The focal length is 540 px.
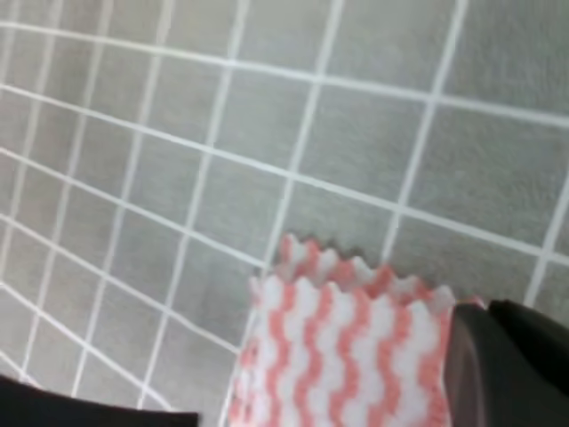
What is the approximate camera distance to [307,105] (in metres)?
0.215

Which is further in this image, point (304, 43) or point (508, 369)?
point (304, 43)

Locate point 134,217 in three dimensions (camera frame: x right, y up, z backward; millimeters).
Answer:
(-70, 5, -271)

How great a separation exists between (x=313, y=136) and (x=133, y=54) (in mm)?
121

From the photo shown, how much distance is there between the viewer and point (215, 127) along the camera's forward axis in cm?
24.3

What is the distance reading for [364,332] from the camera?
0.191 metres

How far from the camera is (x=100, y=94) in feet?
0.961

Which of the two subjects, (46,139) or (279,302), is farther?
(46,139)

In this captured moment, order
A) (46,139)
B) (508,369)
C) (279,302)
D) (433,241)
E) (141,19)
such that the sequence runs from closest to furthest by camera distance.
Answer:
(508,369) → (433,241) → (279,302) → (141,19) → (46,139)

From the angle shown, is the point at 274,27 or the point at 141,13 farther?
the point at 141,13

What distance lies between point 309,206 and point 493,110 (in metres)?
0.074

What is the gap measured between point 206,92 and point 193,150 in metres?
0.027

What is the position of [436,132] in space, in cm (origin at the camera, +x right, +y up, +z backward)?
(5.5, 3.3, -18.4)

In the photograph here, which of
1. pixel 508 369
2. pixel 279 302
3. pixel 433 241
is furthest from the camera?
pixel 279 302

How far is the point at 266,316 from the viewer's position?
217 mm

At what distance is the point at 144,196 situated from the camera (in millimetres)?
268

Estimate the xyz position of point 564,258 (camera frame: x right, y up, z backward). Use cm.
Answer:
(8.5, -0.9, -16.0)

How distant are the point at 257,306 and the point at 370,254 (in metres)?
0.054

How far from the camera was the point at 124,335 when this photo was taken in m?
0.270

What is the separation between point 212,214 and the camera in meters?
0.240

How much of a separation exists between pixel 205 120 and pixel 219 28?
41 mm

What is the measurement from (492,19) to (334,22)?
0.195 feet

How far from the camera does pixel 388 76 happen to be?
0.195m
